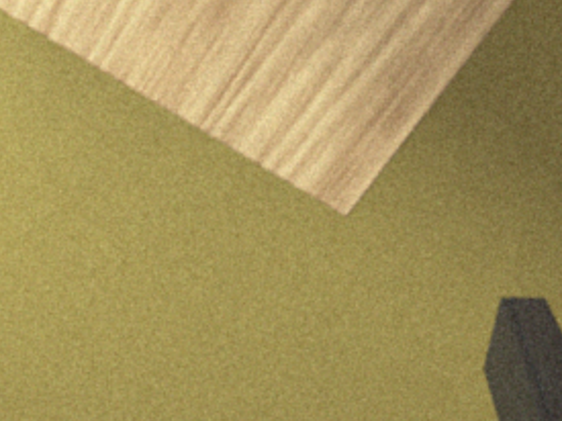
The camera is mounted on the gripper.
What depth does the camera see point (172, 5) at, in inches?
17.6 in
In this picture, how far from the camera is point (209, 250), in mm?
1413 mm
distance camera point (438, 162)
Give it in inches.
53.6 in
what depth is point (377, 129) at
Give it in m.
0.483 m
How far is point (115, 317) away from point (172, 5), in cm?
106.8 cm
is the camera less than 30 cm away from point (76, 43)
No
